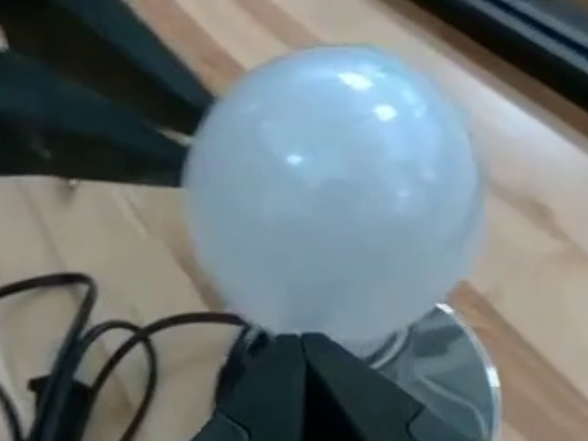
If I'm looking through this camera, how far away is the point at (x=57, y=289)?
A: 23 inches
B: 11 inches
B: 11 inches
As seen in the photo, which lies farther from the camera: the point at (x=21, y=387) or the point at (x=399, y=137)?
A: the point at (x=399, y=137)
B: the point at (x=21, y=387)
B: the point at (x=21, y=387)
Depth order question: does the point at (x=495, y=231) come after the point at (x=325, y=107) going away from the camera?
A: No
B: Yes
B: Yes
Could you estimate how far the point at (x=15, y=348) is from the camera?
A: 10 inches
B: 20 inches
A: 10 inches
